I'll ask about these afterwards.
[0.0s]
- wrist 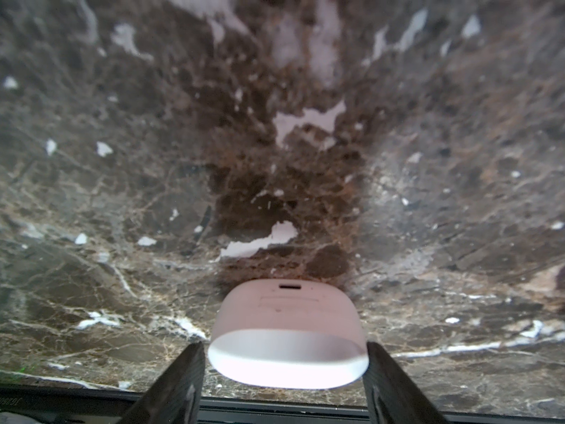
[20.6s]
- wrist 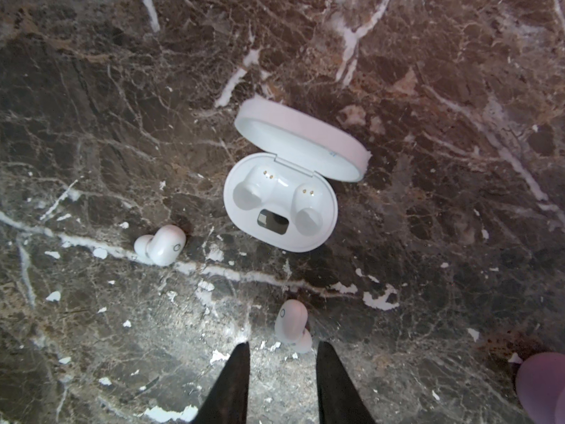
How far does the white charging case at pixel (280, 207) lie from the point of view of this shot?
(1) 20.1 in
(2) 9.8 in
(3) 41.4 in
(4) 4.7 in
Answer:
(4) 4.7 in
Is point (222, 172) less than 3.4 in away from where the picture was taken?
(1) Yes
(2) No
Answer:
(2) No
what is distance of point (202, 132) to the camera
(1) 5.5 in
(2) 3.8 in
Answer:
(1) 5.5 in
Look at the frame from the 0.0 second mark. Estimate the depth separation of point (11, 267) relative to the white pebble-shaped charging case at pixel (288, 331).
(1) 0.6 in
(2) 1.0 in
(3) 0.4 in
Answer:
(2) 1.0 in
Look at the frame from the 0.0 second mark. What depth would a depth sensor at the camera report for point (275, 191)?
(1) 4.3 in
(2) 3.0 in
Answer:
(2) 3.0 in
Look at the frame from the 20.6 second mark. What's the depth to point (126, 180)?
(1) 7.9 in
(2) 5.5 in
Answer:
(2) 5.5 in
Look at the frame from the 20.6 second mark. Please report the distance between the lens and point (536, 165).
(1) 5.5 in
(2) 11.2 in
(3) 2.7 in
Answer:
(1) 5.5 in
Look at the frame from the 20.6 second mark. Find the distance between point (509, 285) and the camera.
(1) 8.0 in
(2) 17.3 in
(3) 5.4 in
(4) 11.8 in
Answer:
(3) 5.4 in
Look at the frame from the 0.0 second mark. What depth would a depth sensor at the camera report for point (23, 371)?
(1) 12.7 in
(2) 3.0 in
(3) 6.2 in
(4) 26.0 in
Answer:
(3) 6.2 in
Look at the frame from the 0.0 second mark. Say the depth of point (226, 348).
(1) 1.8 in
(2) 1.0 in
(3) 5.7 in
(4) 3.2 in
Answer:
(4) 3.2 in
